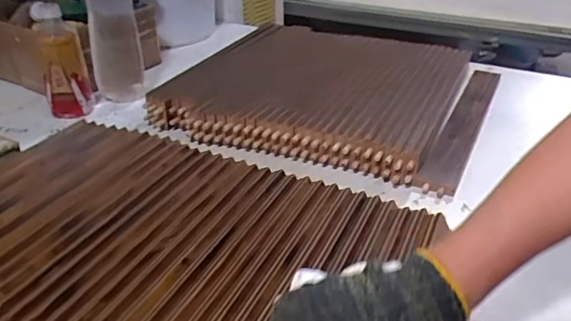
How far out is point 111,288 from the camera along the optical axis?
17.72 inches

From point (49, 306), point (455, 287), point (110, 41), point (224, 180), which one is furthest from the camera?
point (110, 41)

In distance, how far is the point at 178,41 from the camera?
4.037ft

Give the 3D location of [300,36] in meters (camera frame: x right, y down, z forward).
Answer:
(0.031, -0.258, 1.029)

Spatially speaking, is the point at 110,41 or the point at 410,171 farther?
the point at 110,41

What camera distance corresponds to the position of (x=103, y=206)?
0.56 meters

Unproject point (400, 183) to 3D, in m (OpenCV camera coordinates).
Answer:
(0.155, 0.031, 0.668)

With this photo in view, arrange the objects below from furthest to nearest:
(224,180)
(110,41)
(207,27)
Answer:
1. (207,27)
2. (110,41)
3. (224,180)

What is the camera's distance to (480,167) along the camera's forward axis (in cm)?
73.4

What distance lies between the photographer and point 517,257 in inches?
13.36

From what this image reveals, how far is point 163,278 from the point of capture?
0.46 m

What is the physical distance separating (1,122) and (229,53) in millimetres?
410

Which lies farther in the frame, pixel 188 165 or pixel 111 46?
pixel 111 46

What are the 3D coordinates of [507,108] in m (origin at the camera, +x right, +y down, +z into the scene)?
(0.398, -0.094, 0.888)

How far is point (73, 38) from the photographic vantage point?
825 millimetres

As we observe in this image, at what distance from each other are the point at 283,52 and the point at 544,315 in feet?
2.06

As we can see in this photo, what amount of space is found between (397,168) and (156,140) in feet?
1.09

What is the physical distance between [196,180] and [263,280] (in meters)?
0.18

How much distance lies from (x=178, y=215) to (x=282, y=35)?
1.918 ft

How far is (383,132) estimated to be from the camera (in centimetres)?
69.6

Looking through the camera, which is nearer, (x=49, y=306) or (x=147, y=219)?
(x=49, y=306)

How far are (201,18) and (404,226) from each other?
0.93m

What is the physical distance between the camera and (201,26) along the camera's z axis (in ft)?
4.22
